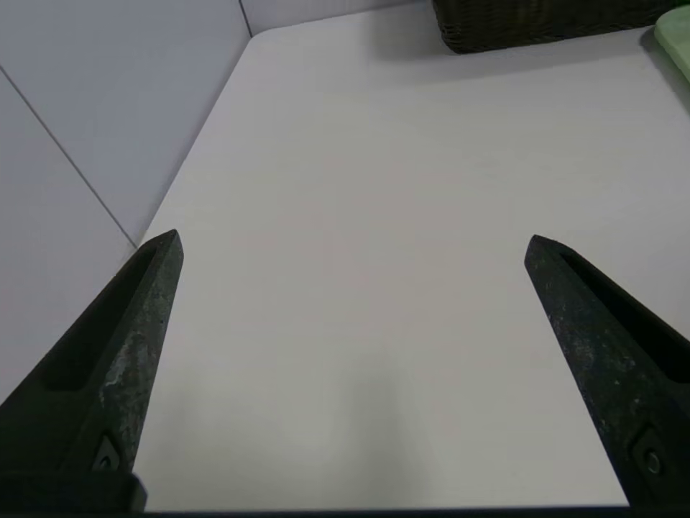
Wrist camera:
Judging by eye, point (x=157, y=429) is 251 millimeters from the camera.
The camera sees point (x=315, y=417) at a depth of 240 millimeters.
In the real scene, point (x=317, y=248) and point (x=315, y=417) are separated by 123 millimeters, point to point.
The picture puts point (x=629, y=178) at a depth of 312 millimeters.
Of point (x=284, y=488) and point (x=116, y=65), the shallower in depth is point (x=284, y=488).
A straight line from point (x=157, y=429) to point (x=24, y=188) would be 164 millimeters long.
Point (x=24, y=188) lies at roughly 267 millimeters from the camera.
